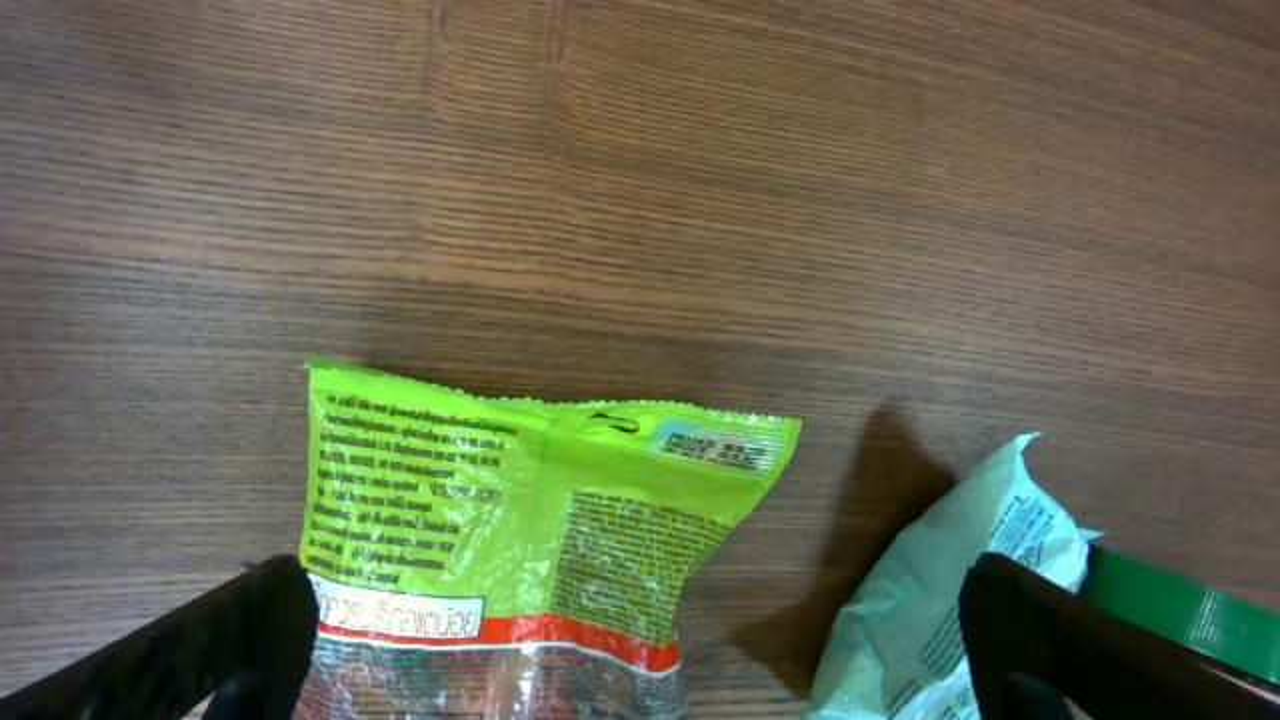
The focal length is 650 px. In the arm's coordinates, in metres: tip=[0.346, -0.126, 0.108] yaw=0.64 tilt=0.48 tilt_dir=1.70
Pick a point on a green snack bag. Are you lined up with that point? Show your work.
Green snack bag: at (517, 521)
Going straight down, the gripper lands at: (558, 468)
Error right in the image ≈ -0.012 m
Error up in the image ≈ -0.014 m
Image right, in the arm's axes = (cos(yaw), sin(yaw)) = (cos(0.64), sin(0.64)) = (0.802, 0.597)
Image up, in the arm's axes = (-sin(yaw), cos(yaw)) = (-0.597, 0.802)
Move = error right × image right + error up × image up = -0.012 × (0.802, 0.597) + (-0.014) × (-0.597, 0.802) = (-0.001, -0.018) m
New position = tip + move = (0.346, -0.126) + (-0.001, -0.018) = (0.345, -0.144) m
Length of the move = √((-0.001)² + (-0.018)²) = 0.018 m
Lined up (within 0.02 m)? 0.018 < 0.02, so yes
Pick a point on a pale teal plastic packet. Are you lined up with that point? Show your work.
Pale teal plastic packet: at (895, 667)
Going straight down, the gripper lands at: (558, 468)
Error right in the image ≈ 0.112 m
Error up in the image ≈ -0.072 m
Image right, in the arm's axes = (cos(yaw), sin(yaw)) = (cos(0.64), sin(0.64)) = (0.802, 0.597)
Image up, in the arm's axes = (-sin(yaw), cos(yaw)) = (-0.597, 0.802)
Move = error right × image right + error up × image up = 0.112 × (0.802, 0.597) + (-0.072) × (-0.597, 0.802) = (0.133, 0.009) m
New position = tip + move = (0.346, -0.126) + (0.133, 0.009) = (0.479, -0.117) m
Length of the move = √(0.133² + 0.009²) = 0.133 m
Lined up (within 0.02 m)? 0.133 ≥ 0.02, so no
